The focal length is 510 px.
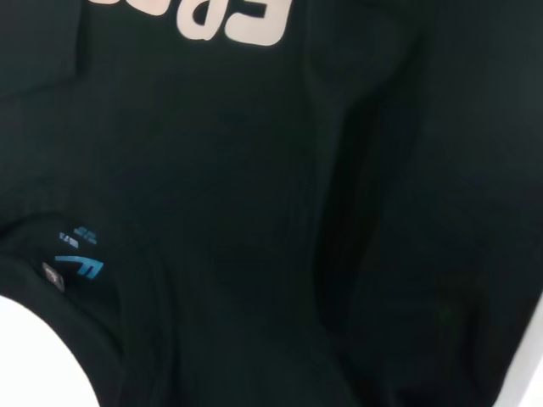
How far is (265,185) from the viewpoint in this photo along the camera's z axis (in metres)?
0.254

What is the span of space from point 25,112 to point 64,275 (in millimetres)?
117

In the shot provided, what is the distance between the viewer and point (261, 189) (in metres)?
0.254

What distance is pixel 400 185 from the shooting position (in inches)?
8.76

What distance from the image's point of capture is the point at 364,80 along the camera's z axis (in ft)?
0.768

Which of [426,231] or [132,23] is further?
[132,23]

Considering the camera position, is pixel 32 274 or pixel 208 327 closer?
pixel 208 327

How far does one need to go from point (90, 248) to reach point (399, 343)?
183 mm

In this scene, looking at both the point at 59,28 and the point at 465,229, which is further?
the point at 59,28

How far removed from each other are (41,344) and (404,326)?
0.713 ft

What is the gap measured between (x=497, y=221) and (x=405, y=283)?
4.4cm

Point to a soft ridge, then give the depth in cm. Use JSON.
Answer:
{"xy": [339, 170], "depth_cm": 23.6}

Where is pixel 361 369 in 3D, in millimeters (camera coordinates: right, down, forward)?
(36, 69, 218)

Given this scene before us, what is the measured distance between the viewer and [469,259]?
204mm

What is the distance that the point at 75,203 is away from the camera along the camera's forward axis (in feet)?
1.017

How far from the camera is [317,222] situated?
237 mm

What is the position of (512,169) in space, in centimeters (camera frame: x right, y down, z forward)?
(9.2, -1.4, 20.2)

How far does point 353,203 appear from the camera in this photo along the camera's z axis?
230 millimetres
